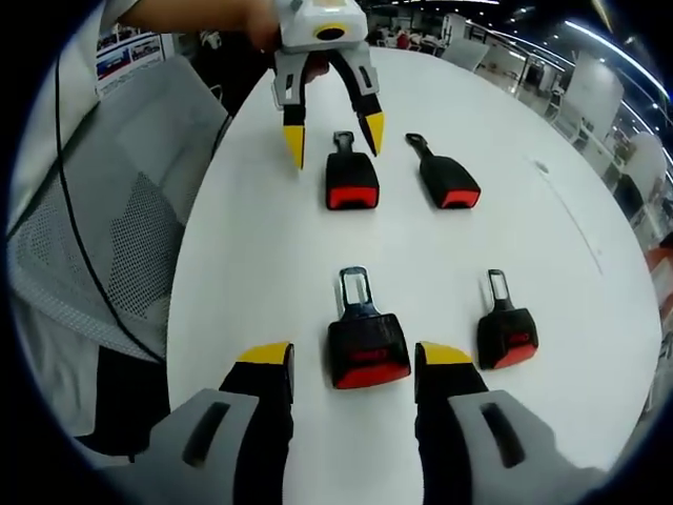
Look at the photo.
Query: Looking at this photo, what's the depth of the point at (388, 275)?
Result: About 0.187 metres
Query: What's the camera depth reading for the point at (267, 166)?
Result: About 0.268 metres
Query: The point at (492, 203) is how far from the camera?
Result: About 0.248 metres
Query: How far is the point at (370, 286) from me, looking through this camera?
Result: About 0.180 metres
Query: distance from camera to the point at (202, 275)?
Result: About 0.180 metres
